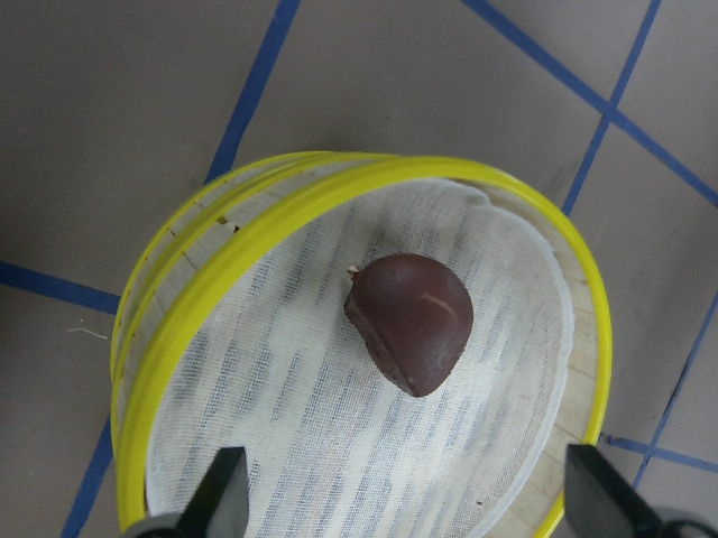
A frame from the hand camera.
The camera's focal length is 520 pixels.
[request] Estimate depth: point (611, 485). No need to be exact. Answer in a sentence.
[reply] Measured from the camera, point (611, 485) is 12cm away.
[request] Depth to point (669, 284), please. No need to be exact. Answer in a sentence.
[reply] The distance from the camera to point (669, 284) is 46cm.
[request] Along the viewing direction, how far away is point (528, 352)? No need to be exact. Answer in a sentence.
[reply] The picture puts point (528, 352) at a depth of 27cm.
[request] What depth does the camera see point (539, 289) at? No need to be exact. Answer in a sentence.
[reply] Along the camera's viewing axis, point (539, 289) is 26cm out.
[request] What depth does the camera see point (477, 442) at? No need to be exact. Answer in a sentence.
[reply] Point (477, 442) sits 27cm from the camera.
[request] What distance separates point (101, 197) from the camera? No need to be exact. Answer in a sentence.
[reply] Point (101, 197) lies at roughly 25cm from the camera.
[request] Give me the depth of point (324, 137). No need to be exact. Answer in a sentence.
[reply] The distance between the lens and point (324, 137) is 29cm.
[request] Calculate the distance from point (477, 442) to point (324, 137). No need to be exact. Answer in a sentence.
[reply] As the crow flies, point (477, 442) to point (324, 137) is 19cm.
